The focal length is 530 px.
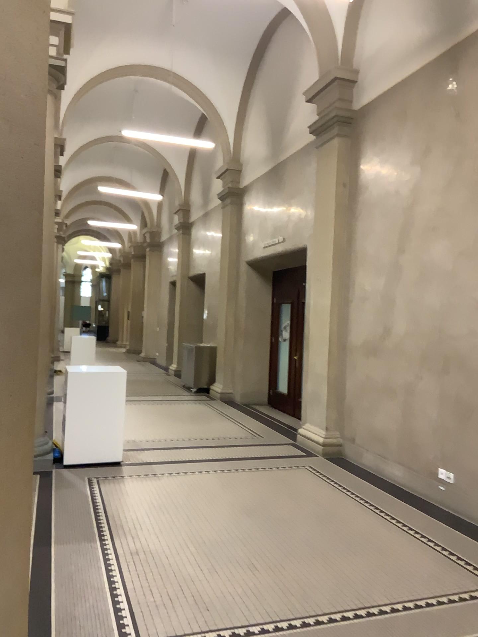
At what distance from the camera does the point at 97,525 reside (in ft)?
13.1

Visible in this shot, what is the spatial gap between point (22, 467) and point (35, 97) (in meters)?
1.10

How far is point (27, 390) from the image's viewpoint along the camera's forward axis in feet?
5.18

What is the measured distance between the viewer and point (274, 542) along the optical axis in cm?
385

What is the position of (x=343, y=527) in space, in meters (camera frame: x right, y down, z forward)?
(0.83, 1.69, 4.18)

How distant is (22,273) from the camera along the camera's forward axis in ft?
5.11

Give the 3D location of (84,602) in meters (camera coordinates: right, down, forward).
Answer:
(-0.85, 1.61, 2.95)

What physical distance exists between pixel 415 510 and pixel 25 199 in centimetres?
439

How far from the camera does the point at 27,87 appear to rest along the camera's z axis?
158cm

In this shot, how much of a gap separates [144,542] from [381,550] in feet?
5.50

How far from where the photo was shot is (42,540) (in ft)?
12.1

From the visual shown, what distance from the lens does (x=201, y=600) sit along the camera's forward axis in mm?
3041

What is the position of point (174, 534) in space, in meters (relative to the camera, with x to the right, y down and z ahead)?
(-0.46, 1.63, 3.89)

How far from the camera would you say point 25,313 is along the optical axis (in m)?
1.56

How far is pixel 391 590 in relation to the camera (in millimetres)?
3234
